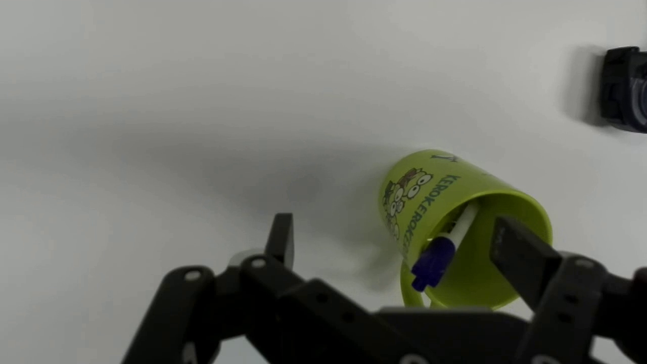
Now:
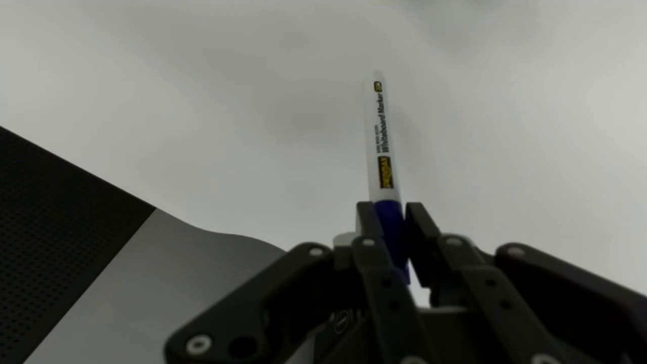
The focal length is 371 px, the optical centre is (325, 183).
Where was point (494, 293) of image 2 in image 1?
on the gripper
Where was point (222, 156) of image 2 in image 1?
out of view
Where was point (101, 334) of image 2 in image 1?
out of view
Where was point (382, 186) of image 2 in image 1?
moved
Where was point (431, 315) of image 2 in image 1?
on the gripper
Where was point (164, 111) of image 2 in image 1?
out of view
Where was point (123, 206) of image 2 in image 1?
out of view
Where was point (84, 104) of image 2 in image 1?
out of view
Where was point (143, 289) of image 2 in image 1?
out of view
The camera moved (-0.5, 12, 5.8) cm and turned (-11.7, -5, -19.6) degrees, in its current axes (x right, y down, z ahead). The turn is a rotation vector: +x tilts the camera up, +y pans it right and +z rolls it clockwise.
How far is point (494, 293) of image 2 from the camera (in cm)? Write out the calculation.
Match in image 1: it moves with the camera, so can't triangulate
Depth by eye ≈ 9.4 cm
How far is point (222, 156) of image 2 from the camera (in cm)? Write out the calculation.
Match in image 1: out of view, so can't triangulate
Depth by eye ≈ 33.5 cm
